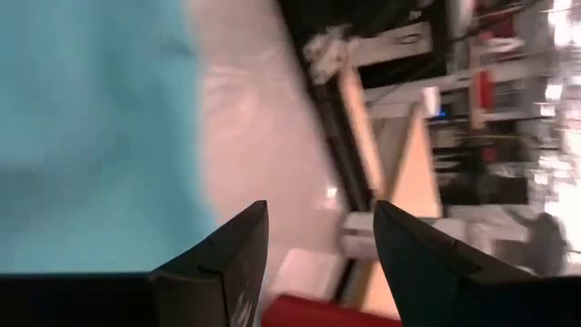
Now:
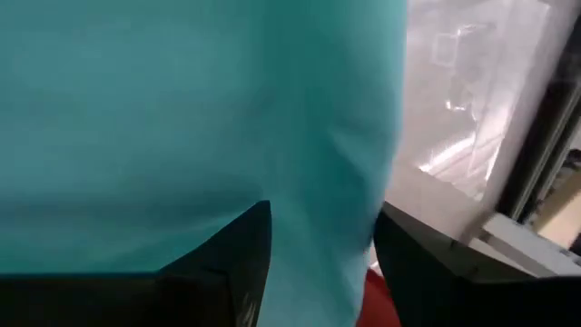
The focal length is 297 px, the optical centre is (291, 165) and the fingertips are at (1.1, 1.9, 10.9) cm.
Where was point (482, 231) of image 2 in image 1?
[348, 228]
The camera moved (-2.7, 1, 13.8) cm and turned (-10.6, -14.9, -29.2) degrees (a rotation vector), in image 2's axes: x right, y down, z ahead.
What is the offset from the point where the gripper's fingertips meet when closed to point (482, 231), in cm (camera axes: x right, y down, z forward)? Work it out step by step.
Match in image 1: (348, 228)
Lens distortion: small
Corrected for the turn = (348, 228) rotated by (10.6, 14.9, 29.2) degrees = (401, 217)
Shift in x = 401 - 482 = -81 px
Pixels from centre = 401 - 291 = 110 px
Depth = (focal length · move right - pixels from centre · move ahead) / shift = (297 · (-2.7) - 110 · 13.8) / (-81) = (-801.9 - 1518) / (-81) = -2319.9 / (-81) = 28.6 cm
Right of the camera ≈ 18.7 cm
Down from the camera ≈ 6.4 cm
Offset = (right, down, depth) - fingertips = (18.7, 6.4, 28.6) - (1.1, 1.9, 10.9) = (17.6, 4.5, 17.7) cm
Between the fingers? no
